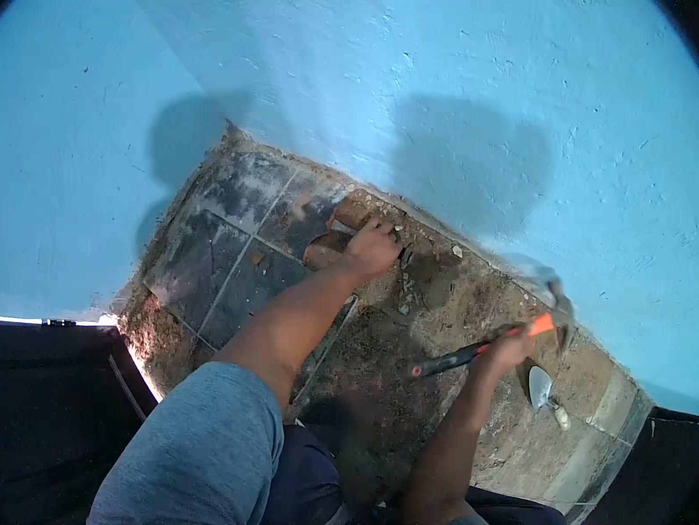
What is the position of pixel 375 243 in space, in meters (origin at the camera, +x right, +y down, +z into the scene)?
(0.048, -0.034, 0.497)

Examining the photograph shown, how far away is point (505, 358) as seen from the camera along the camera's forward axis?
0.357 m

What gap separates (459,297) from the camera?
60.5 centimetres

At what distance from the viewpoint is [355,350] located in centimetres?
60.1

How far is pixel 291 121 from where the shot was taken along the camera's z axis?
50.9 cm

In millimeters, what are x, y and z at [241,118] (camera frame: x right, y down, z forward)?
(-281, -385, 604)

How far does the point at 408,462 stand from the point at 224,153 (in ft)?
3.289

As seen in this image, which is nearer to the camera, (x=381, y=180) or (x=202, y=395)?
(x=202, y=395)

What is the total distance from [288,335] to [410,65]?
1.095 feet

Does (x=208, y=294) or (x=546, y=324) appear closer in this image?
(x=546, y=324)

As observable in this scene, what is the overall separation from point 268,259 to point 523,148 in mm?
569

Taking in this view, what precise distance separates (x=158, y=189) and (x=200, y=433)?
2.166 ft

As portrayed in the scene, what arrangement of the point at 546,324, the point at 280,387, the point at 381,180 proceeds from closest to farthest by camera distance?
the point at 280,387
the point at 546,324
the point at 381,180

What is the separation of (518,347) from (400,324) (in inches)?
11.22

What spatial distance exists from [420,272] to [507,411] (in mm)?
453

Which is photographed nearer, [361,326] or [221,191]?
[361,326]

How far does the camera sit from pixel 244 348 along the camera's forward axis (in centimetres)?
25.2

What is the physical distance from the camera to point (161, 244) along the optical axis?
65.6cm

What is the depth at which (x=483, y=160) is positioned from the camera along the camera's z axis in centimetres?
32.2

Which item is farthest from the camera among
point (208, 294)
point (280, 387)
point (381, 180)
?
point (208, 294)

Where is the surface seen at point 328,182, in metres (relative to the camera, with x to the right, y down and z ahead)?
(-0.051, -0.201, 0.661)

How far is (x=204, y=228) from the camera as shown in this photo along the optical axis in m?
0.666

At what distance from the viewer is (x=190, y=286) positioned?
63.3 cm
